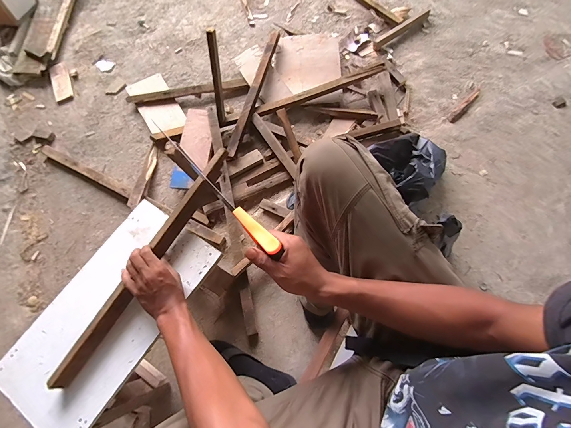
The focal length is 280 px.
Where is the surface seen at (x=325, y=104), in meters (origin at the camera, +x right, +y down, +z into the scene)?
(0.140, -0.383, 0.998)

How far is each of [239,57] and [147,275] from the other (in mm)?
899

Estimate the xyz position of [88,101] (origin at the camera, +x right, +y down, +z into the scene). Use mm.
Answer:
(-721, -413, 1047)

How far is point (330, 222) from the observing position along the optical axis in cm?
45.5

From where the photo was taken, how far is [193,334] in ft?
1.460

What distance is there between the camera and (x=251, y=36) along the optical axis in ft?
3.693

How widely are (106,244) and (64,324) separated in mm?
166

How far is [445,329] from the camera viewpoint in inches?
15.07

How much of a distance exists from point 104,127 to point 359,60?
3.126ft

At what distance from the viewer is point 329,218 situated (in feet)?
1.486

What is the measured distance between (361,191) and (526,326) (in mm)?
252

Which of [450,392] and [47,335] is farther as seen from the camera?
[47,335]

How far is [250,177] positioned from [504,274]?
80.2 centimetres

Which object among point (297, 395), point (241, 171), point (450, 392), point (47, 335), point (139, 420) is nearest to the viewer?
point (450, 392)

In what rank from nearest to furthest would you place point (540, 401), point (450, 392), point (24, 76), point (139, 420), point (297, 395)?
1. point (540, 401)
2. point (450, 392)
3. point (297, 395)
4. point (139, 420)
5. point (24, 76)

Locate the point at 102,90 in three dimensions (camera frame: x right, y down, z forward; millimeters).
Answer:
(-680, -460, 1060)

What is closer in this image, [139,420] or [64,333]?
[64,333]

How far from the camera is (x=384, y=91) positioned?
39.55 inches

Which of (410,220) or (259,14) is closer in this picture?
(410,220)

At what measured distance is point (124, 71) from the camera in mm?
1090

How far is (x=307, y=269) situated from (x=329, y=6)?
1.188 metres

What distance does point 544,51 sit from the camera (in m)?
1.041

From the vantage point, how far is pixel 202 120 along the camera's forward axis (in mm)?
943
